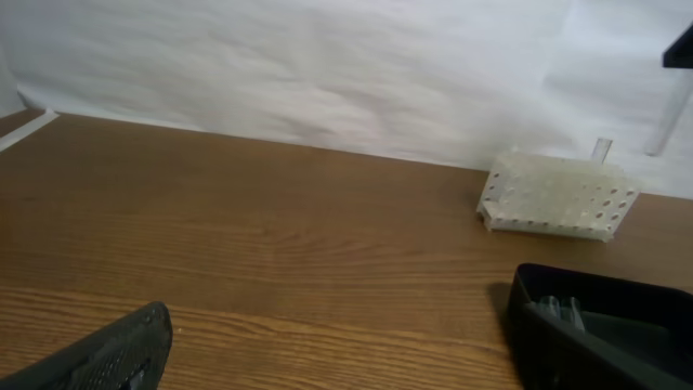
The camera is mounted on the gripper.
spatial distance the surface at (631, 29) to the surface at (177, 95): 0.73 m
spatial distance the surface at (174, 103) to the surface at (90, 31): 0.16 m
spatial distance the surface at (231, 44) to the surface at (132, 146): 0.22 m
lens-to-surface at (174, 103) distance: 0.61 m
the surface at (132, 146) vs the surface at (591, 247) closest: The surface at (591, 247)
